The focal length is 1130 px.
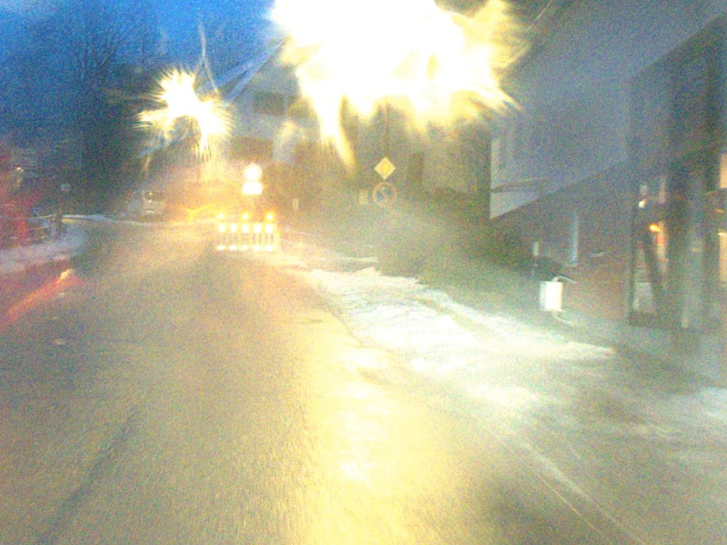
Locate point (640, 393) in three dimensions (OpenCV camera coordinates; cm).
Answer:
(250, 104, 1048)

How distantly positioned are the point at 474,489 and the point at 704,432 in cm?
275

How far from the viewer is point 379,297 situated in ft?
69.0

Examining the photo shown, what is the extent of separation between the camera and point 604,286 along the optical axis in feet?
53.6

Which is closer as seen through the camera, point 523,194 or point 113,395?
point 113,395

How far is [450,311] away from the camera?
1805 centimetres

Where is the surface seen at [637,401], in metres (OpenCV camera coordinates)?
(2.37, 1.06, 10.07)

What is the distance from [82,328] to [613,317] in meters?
7.40

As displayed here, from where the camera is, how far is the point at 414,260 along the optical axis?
2564cm

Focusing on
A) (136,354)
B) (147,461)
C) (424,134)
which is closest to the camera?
(147,461)

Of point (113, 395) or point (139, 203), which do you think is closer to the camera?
point (113, 395)

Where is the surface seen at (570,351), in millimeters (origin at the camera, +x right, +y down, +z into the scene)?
(2403, 881, 13429)

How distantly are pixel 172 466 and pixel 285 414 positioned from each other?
190cm

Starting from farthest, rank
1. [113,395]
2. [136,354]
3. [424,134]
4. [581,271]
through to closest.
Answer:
1. [424,134]
2. [581,271]
3. [136,354]
4. [113,395]

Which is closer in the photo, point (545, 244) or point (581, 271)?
point (581, 271)

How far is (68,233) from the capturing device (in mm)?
41663

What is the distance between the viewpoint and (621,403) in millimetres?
10015

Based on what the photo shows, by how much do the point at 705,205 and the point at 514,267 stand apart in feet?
27.0

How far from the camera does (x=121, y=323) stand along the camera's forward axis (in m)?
16.4

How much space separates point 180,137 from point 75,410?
96.8 feet

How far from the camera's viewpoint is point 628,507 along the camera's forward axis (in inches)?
251

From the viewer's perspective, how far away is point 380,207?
93.7 ft

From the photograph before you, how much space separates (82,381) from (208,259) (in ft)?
89.4
